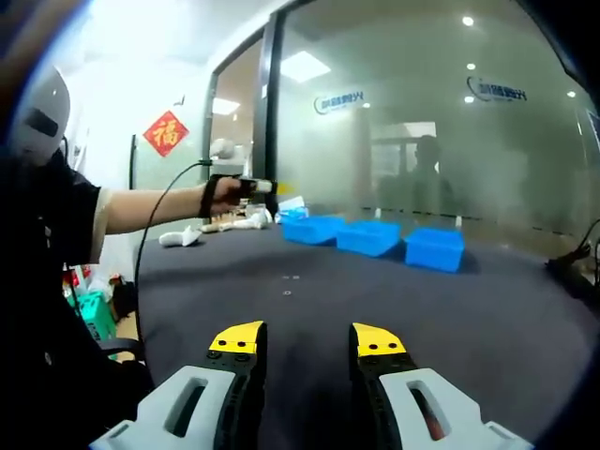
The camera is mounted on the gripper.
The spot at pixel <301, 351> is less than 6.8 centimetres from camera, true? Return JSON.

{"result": false}

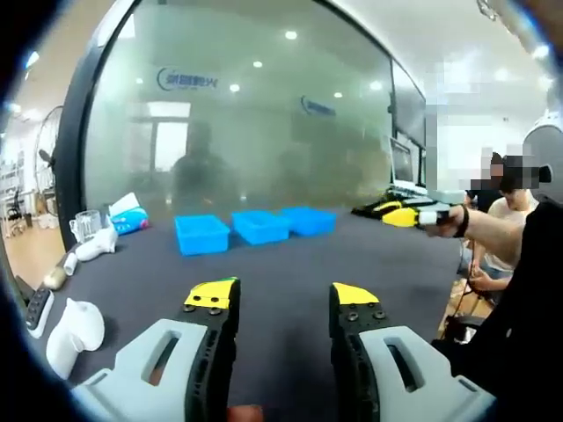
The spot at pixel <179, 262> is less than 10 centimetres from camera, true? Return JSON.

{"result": false}

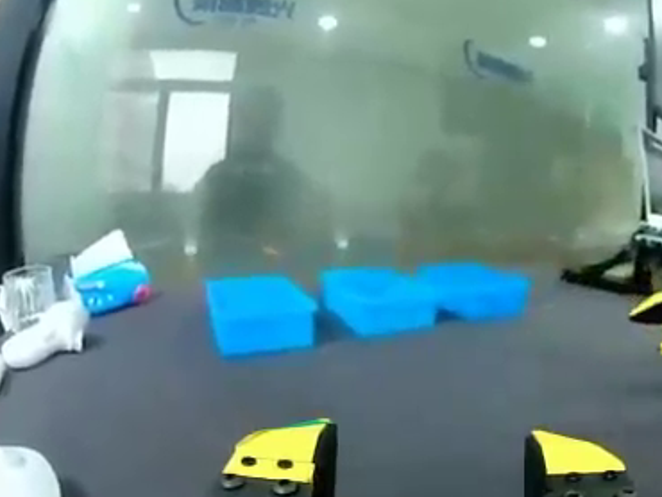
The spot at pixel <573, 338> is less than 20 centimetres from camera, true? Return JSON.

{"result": false}

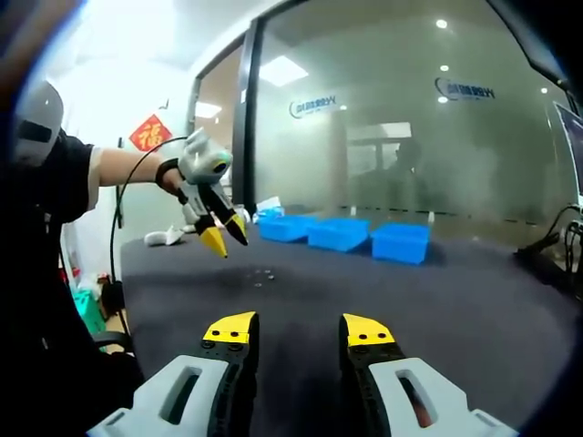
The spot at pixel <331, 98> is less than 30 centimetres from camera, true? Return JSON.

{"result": false}

